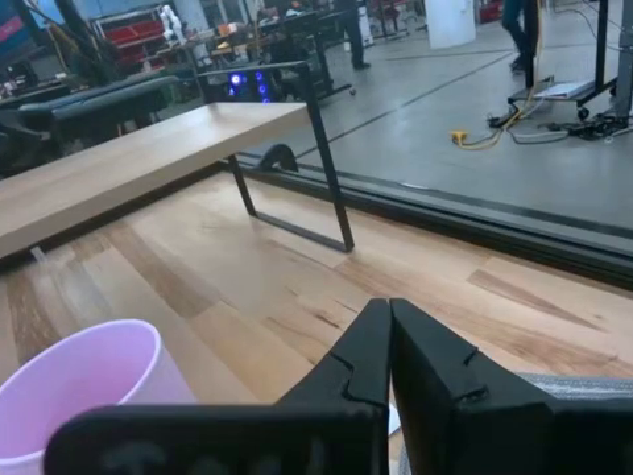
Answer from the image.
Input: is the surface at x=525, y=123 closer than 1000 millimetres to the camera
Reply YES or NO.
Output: NO
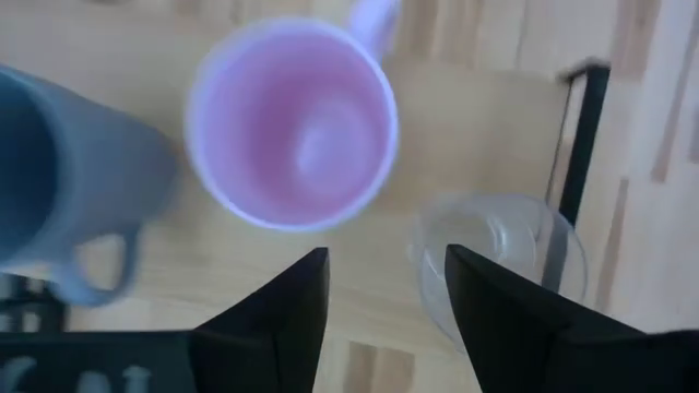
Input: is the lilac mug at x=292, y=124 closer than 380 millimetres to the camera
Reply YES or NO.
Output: YES
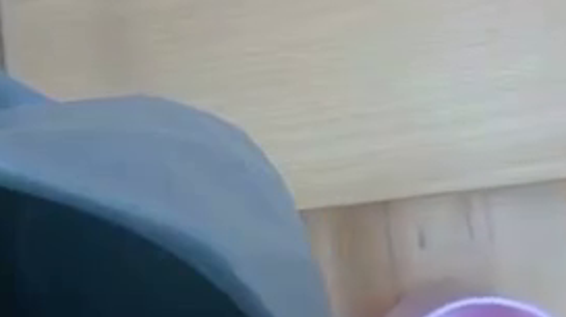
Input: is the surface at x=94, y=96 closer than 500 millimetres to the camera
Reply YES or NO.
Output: YES
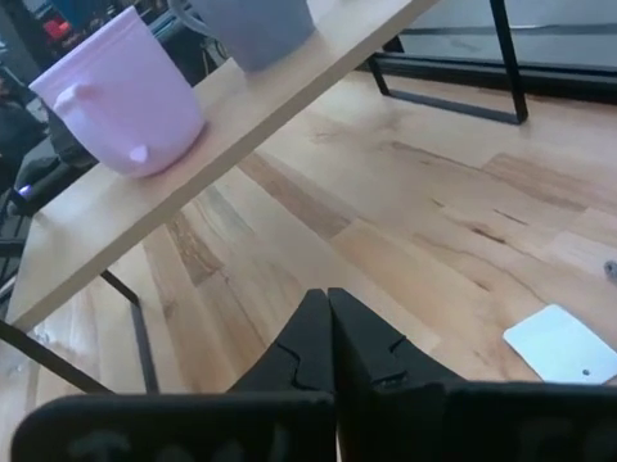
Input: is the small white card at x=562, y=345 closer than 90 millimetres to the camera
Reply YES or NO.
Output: NO
